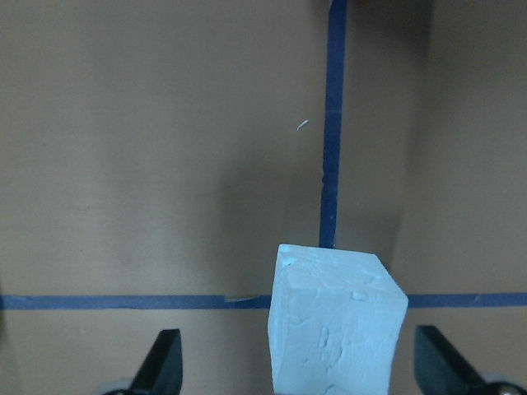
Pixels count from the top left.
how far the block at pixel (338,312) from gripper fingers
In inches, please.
I estimate 1.1 inches.
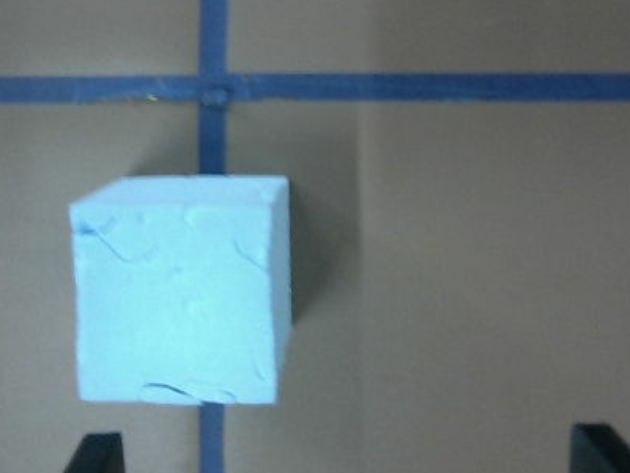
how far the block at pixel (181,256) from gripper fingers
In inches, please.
I estimate 3.0 inches.
